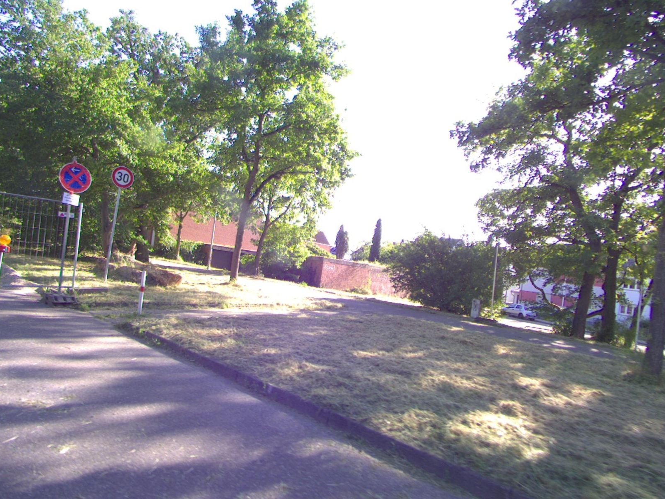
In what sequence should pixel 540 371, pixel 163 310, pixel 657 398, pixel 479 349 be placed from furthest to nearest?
pixel 163 310, pixel 479 349, pixel 540 371, pixel 657 398

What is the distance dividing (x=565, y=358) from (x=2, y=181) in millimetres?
23265

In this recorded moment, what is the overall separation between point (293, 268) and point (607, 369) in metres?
23.7

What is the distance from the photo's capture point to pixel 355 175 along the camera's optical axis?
15815mm

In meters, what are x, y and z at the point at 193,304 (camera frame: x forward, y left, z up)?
(10.50, 3.58, -1.36)

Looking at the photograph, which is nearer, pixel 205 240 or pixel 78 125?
pixel 78 125

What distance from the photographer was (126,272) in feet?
42.7

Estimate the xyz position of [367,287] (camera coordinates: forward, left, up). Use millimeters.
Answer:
(33194, -2837, -2959)

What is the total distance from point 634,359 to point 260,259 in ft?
80.1

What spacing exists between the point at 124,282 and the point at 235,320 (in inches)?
234

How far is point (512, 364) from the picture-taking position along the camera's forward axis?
7.70m

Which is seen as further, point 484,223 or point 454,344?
point 484,223

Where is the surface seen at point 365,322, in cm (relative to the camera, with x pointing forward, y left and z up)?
(1125, -90, -193)

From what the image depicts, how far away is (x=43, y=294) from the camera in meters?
9.75

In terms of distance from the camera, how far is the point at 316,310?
13.5 metres

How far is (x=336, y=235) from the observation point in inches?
1570

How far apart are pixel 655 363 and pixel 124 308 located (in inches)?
416

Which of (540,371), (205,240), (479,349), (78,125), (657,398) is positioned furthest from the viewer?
(205,240)

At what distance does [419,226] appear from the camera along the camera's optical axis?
2089 cm

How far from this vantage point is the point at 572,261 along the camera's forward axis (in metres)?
18.5

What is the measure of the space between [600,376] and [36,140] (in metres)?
19.1

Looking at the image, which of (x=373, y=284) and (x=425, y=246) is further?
(x=373, y=284)

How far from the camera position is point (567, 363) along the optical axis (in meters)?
8.82
